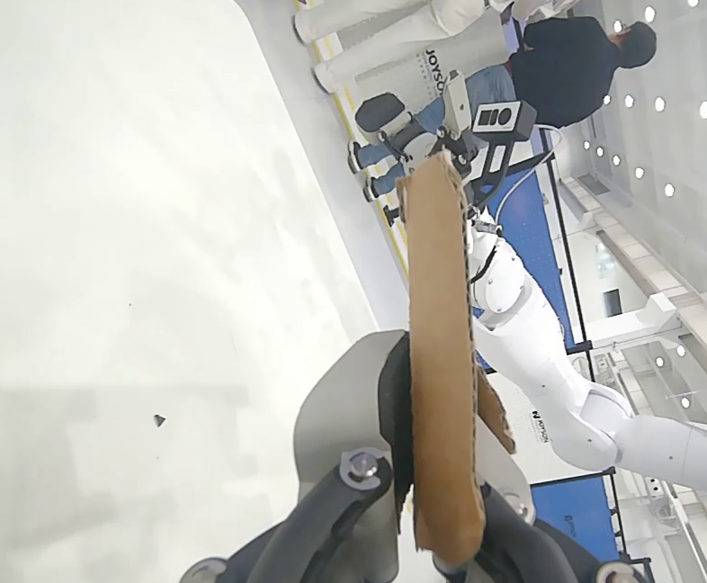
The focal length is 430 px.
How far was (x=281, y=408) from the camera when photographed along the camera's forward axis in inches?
16.46

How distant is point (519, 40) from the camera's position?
274.4cm

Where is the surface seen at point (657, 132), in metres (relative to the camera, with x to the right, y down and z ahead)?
(3.709, -1.994, 5.122)

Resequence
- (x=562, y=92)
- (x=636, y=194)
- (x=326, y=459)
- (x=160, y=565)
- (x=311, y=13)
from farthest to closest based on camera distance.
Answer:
(x=636, y=194), (x=311, y=13), (x=562, y=92), (x=160, y=565), (x=326, y=459)

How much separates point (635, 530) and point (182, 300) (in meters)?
5.277

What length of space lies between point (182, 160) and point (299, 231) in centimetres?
18.3

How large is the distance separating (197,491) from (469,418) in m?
0.271

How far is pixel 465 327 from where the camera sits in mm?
100

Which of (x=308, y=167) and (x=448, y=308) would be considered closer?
(x=448, y=308)

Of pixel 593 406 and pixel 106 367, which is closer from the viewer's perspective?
pixel 106 367

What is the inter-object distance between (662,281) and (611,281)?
0.665 m

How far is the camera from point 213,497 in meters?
0.306

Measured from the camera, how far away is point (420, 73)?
2.873 meters

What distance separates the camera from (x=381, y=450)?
3.73 inches

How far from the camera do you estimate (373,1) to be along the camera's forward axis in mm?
2566

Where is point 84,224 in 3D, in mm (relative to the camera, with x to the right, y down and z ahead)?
(-166, -40, 296)

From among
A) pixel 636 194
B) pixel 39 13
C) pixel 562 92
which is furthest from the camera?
pixel 636 194

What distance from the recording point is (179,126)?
16.38 inches

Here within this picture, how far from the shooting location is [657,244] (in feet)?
17.852

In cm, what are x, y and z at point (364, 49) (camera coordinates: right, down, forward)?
(7.3, -136.3, 268.2)

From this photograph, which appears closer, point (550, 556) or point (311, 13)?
point (550, 556)

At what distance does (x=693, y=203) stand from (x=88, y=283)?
20.573 ft

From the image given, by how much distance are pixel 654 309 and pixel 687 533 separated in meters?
2.751
